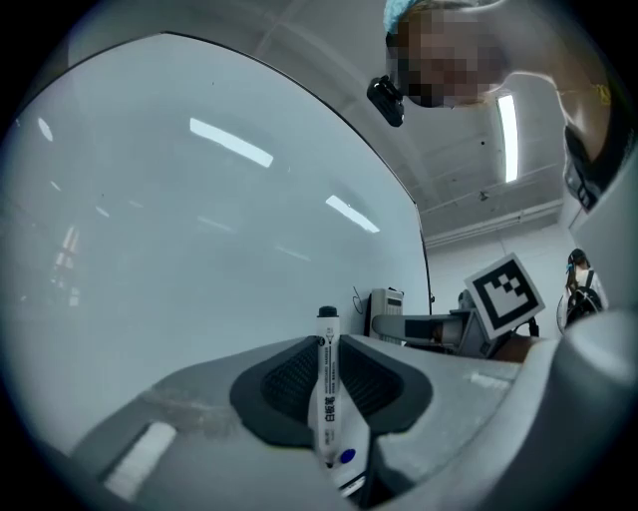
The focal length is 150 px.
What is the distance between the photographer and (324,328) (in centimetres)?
10.2

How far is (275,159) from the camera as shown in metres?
0.191

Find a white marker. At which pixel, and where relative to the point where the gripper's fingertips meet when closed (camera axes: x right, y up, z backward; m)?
[328, 390], offset (-0.002, -0.050, 0.018)

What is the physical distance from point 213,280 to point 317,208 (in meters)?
0.167

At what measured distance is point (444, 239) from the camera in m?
2.542

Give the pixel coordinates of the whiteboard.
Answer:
(180, 221)

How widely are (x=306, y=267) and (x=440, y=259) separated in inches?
132.51

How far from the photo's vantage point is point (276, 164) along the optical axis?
19.0cm

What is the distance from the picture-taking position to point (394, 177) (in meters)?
0.570

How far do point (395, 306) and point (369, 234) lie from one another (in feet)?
0.506

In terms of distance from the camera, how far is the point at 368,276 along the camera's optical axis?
26.3cm

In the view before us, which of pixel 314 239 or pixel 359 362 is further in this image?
pixel 314 239

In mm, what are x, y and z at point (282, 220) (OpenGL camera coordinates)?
(-47, 44, -177)

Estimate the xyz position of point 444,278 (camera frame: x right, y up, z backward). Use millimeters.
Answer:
(2306, -432, -2350)

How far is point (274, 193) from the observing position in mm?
178

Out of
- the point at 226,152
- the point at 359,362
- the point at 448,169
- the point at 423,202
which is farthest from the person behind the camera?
the point at 423,202

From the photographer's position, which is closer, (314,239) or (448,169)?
(314,239)

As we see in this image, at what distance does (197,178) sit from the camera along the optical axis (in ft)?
0.397

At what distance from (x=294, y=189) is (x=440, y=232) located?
3.626 metres
